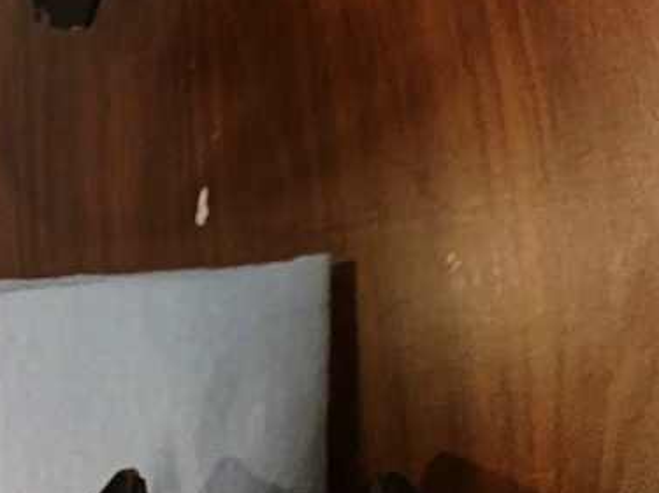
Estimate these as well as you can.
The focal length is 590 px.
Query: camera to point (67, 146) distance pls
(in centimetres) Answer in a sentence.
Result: That's 17.2 cm.
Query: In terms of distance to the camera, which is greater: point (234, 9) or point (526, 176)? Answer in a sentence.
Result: Point (234, 9) is the farther one.
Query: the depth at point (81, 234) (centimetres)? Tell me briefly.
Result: 16.4 cm from the camera.
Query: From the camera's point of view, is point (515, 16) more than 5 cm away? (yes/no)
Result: yes
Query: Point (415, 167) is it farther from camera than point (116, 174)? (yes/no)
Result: no
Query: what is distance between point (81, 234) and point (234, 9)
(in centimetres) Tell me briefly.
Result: ~7.9 cm
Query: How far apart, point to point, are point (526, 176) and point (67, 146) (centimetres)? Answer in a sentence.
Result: I'd say 13.6 cm.
